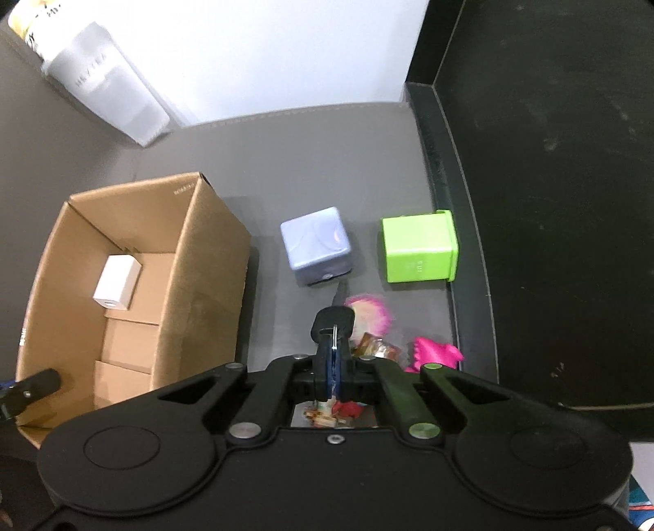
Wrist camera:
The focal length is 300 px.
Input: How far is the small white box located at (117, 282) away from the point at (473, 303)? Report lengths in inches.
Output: 11.4
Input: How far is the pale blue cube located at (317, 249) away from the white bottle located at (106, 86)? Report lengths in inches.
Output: 11.3
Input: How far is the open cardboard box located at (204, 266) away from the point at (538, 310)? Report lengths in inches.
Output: 8.1
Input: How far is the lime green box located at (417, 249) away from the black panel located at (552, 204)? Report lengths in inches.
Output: 3.7
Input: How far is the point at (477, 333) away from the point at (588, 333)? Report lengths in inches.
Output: 3.8
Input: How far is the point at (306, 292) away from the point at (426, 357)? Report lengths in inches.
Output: 4.0
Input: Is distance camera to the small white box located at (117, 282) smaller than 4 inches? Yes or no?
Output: No
